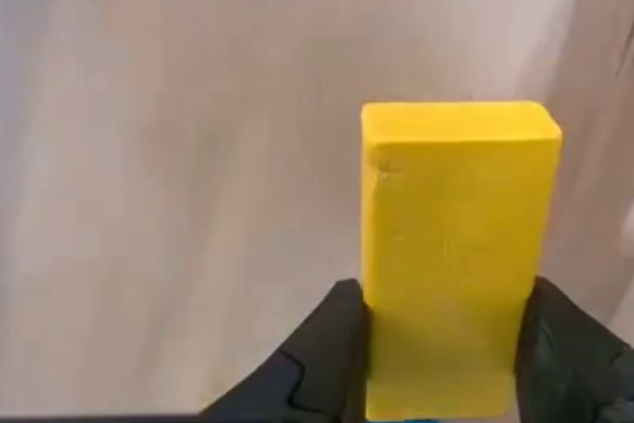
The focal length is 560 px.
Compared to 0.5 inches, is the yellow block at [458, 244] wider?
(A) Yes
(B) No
(A)

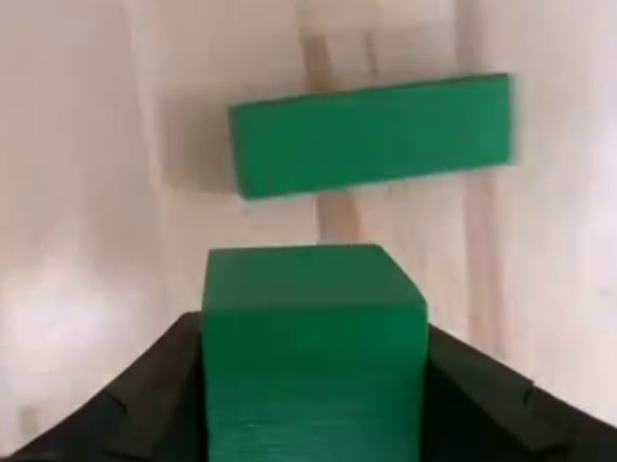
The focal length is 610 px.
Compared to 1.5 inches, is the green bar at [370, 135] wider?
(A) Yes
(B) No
(B)

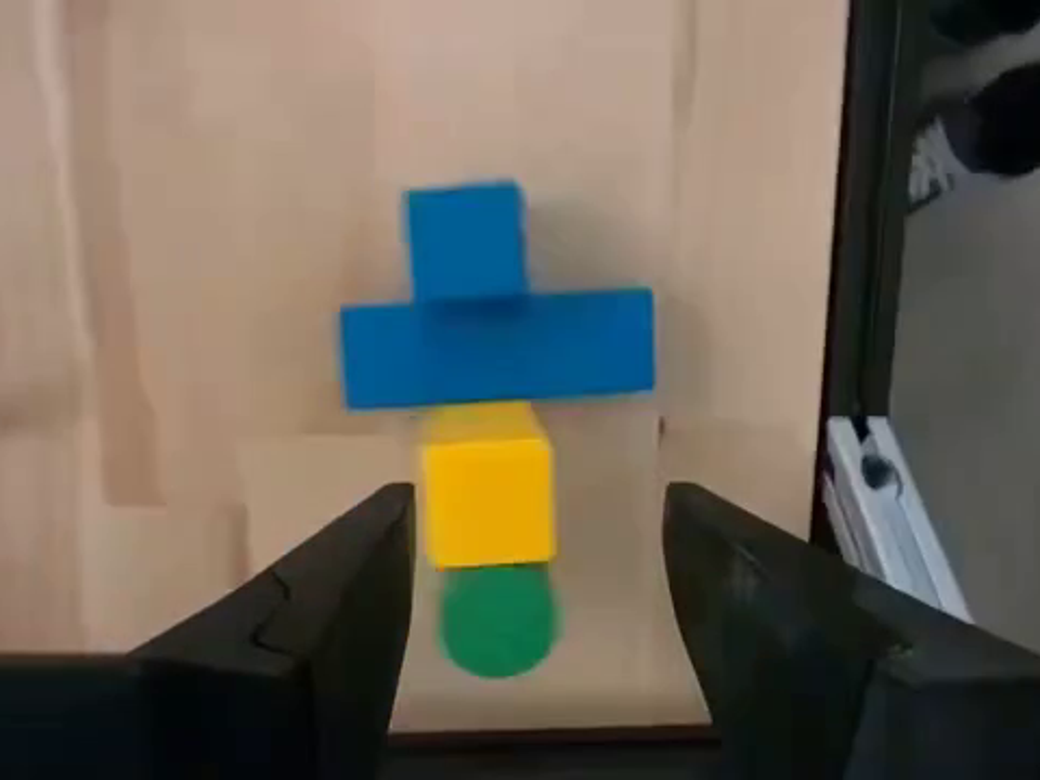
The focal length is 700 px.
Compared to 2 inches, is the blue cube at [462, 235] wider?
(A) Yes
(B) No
(B)

